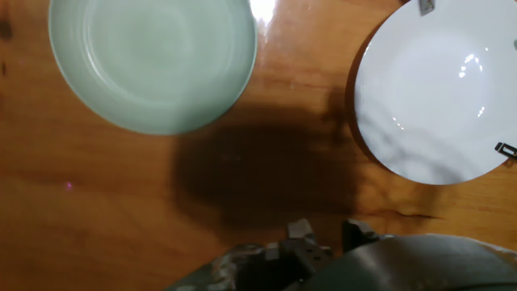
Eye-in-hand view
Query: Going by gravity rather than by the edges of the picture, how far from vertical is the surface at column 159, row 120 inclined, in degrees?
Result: Roughly 44°
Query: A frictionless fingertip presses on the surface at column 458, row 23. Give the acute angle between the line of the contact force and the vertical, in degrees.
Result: Roughly 31°
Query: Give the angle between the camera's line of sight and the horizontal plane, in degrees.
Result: Roughly 76°
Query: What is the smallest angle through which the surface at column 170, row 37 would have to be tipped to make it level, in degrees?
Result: Roughly 0°
